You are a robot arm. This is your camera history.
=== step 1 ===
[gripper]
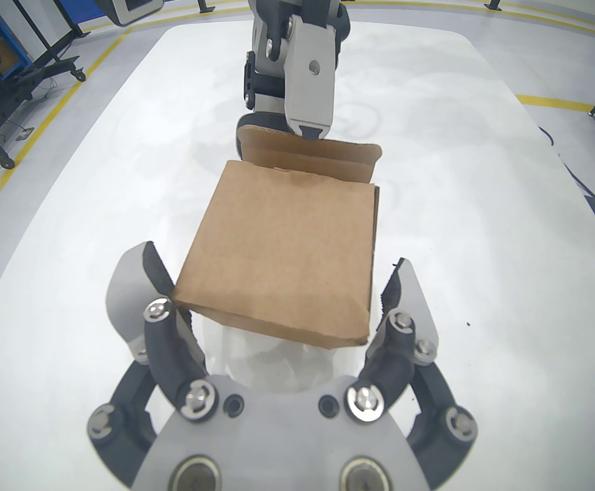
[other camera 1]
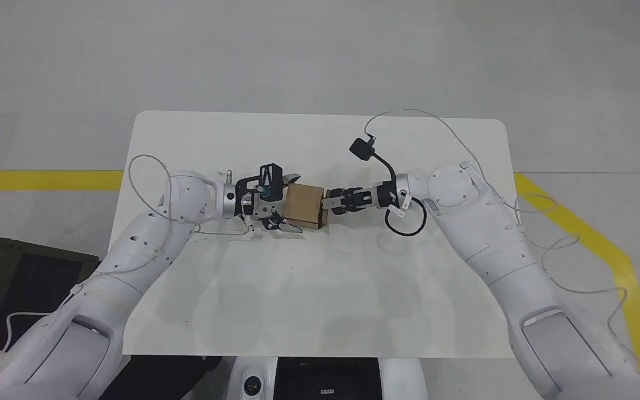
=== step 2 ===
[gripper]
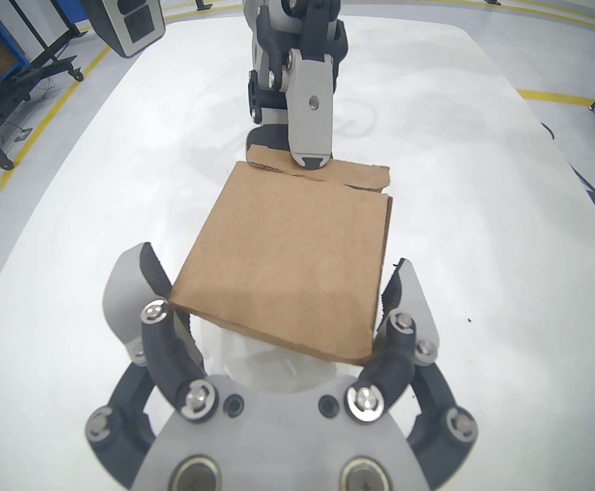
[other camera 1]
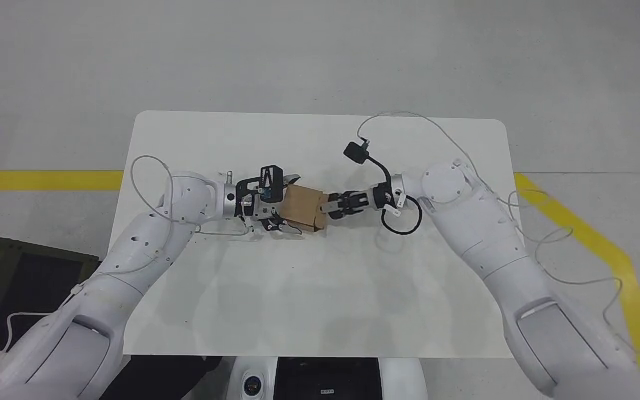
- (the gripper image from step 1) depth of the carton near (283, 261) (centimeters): 10
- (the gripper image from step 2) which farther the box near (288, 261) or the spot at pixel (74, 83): spot at pixel (74, 83)
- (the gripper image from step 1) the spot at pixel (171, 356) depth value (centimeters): 7
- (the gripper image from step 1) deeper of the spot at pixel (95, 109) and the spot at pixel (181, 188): spot at pixel (95, 109)
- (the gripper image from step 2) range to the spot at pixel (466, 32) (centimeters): 153
